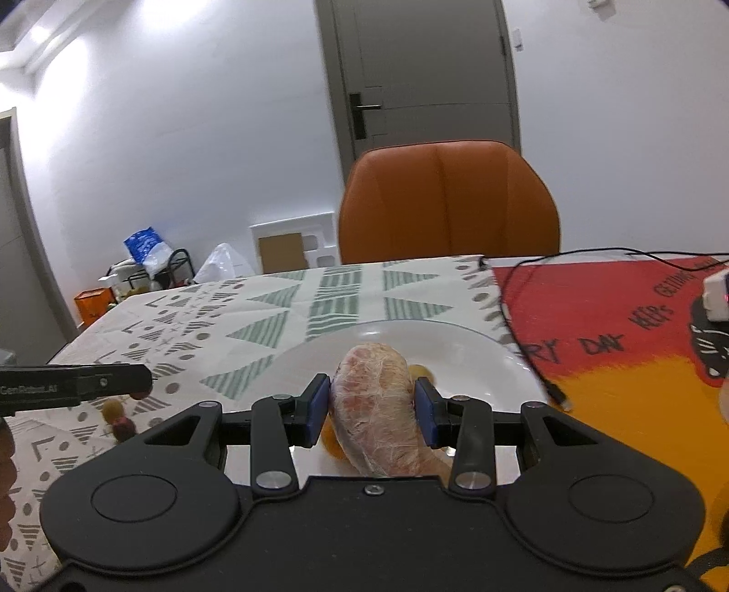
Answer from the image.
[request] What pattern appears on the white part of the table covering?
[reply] Green and grey striped triangles and other geometric shapes
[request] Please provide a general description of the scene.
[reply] A black gripper holds a rounded, pinkish-brown object above a large white plate on a covered table. A brown chair stands at the far side of the table, with a white wall and a grey door behind it. Part of another dark device is visible at the left edge, and a black cable lies across the right side of the table.
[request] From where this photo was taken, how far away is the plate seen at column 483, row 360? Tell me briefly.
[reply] Close to 23.6 centimeters.
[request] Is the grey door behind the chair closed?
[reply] Yes, the grey door behind the chair is closed.
